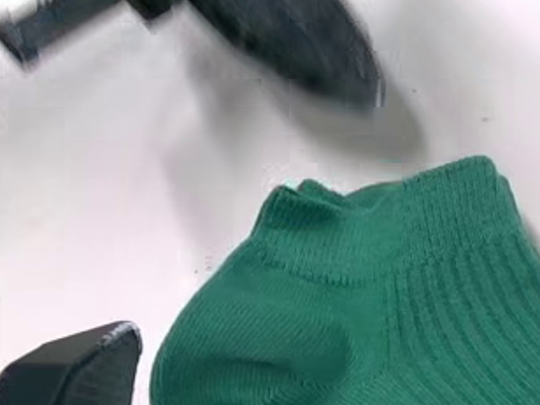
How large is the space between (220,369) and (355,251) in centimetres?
4.9

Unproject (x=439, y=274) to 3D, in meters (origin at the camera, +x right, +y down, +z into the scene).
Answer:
(0.044, 0.019, 0.176)

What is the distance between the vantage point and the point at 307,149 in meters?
0.233

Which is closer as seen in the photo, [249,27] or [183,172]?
[249,27]

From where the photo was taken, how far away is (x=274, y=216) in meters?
0.193

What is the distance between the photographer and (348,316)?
0.177m

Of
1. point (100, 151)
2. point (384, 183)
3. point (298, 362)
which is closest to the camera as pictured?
point (298, 362)

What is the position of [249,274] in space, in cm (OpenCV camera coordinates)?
(-0.5, 2.0, 18.6)

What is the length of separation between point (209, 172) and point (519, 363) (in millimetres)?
129

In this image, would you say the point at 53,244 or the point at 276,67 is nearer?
the point at 276,67

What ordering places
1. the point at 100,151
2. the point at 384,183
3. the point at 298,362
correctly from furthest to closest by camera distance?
1. the point at 100,151
2. the point at 384,183
3. the point at 298,362

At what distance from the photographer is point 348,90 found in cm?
18.0

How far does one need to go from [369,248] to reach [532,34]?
0.100 metres

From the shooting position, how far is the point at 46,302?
24.1cm

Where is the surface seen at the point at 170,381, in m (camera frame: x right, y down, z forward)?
(-0.025, 0.045, 0.169)

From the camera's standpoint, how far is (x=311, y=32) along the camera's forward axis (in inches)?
7.20

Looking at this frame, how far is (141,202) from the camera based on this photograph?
0.823 ft

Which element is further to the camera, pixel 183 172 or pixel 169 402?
pixel 183 172

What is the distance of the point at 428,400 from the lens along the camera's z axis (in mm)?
159

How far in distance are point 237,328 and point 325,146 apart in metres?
0.082

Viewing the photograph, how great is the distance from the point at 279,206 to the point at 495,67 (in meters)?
0.090

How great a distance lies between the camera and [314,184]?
20.0 centimetres

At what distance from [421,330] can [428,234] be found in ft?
0.090
